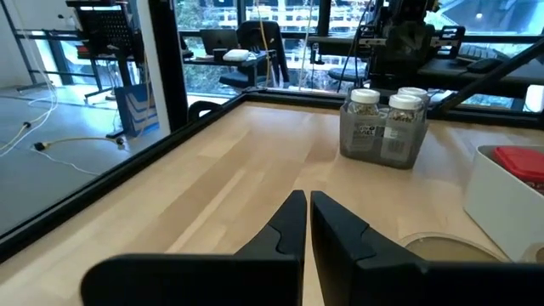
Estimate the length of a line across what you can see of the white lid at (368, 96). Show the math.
Actual size: about 4.4 cm
Edge pixels: (350, 96), (379, 96)
Apparent size = 379 - 350 = 29 px
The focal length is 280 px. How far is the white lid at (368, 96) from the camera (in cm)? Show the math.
Depth = focal length * actual size / apparent size = 280 * 4.4 / 29 = 42.5 cm
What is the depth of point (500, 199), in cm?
28.9
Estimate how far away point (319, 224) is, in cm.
8.4
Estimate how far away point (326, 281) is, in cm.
7.9
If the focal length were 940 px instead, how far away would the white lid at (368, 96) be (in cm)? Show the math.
Depth = focal length * actual size / apparent size = 940 * 4.4 / 29 = 142.6 cm
